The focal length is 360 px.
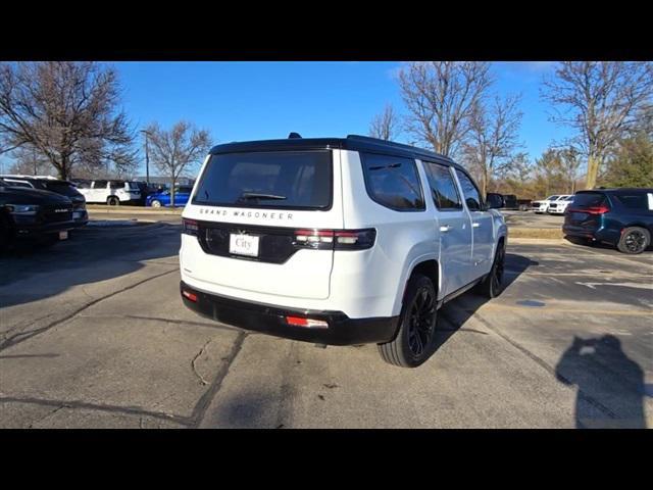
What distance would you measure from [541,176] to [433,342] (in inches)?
1919

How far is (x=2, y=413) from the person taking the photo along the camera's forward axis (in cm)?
242

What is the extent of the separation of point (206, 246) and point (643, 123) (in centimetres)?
1940

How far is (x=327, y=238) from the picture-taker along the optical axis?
2465 mm

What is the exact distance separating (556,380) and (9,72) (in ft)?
73.2

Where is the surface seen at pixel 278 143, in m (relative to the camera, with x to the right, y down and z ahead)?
(-0.38, -0.79, 2.85)

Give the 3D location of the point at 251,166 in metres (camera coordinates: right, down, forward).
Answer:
(-0.61, -0.64, 2.97)

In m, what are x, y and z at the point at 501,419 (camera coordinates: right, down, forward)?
(1.24, 1.23, 2.59)

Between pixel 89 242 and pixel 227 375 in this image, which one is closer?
pixel 227 375

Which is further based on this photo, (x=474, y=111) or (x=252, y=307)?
(x=474, y=111)

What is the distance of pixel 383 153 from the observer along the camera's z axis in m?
3.04

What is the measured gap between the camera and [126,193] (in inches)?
1001

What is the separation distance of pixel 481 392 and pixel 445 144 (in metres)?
13.2

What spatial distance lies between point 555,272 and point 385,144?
6.92 meters

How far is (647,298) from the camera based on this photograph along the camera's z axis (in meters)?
6.08

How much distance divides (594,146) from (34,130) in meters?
24.4

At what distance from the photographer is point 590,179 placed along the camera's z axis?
1633 centimetres

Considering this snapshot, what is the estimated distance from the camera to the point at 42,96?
52.3 feet

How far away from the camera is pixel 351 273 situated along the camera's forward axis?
97.9 inches

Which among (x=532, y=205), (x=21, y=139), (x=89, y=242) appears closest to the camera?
(x=89, y=242)

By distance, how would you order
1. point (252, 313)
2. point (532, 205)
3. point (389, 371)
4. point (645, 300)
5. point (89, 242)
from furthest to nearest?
point (532, 205), point (89, 242), point (645, 300), point (389, 371), point (252, 313)

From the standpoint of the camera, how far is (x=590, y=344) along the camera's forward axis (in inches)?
159
